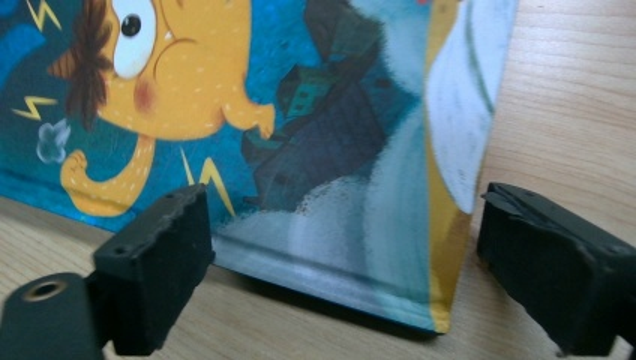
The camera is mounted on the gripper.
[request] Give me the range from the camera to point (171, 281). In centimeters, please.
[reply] 6.7 centimeters
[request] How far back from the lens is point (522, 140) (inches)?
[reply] 4.8 inches
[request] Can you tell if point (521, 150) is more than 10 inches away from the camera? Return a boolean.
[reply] false
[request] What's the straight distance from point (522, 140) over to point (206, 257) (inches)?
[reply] 4.6 inches
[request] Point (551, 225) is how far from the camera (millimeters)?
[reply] 66 millimeters
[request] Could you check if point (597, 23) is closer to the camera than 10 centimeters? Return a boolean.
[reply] false
